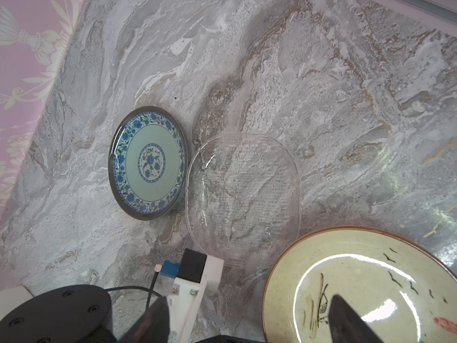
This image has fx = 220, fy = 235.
### Does the blue-patterned plate at (149, 163) come before or after the image centre in a right-to-left scan?
after

### To tow the blue-patterned plate at (149, 163) closer to the centre of the photo, which side of it should the rope be tied to, right or left?
right

